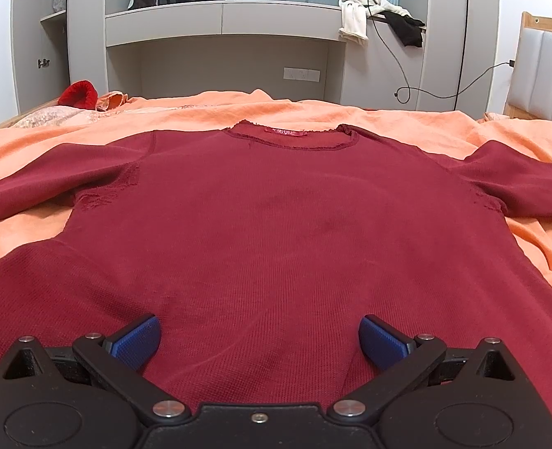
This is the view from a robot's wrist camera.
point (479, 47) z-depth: 54 inches
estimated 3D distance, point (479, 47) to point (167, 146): 79 inches
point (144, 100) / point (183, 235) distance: 43 inches
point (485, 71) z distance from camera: 56 inches
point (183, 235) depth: 8 inches
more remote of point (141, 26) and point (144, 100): Point (141, 26)
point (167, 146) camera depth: 14 inches
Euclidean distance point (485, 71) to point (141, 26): 82 inches
